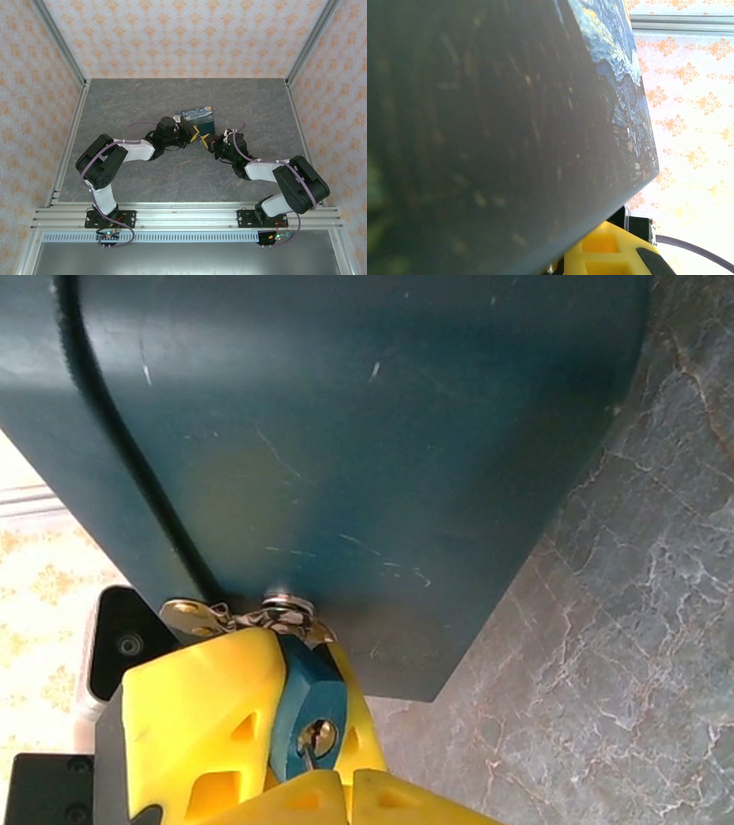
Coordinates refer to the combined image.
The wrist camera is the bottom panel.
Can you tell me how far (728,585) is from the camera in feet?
0.46

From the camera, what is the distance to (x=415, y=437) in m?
0.07

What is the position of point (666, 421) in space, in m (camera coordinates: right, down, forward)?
(0.075, -0.032, 0.150)

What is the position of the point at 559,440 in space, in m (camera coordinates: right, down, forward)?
(0.022, -0.012, 0.068)

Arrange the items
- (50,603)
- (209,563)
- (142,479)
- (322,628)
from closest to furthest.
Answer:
(142,479)
(209,563)
(322,628)
(50,603)

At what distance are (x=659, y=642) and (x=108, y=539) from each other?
5.60 inches

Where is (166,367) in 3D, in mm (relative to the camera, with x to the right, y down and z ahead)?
(-21, -19, 63)

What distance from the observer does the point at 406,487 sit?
78 millimetres

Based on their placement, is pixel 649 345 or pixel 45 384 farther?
pixel 649 345

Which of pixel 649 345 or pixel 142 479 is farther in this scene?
pixel 649 345

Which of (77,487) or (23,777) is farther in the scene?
(23,777)

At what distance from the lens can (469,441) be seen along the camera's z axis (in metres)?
0.07

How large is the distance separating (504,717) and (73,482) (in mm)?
212

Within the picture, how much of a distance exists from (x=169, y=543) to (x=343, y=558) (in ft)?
0.10

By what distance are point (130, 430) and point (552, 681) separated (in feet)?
0.60

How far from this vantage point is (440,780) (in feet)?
1.09

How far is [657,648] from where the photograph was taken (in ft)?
0.53

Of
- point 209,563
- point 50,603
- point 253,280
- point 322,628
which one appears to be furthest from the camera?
point 50,603

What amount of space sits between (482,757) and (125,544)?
0.23 meters

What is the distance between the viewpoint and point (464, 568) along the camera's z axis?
0.319 feet

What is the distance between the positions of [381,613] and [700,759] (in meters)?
0.10

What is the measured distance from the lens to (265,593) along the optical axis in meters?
0.12

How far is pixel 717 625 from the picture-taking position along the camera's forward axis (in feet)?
0.47
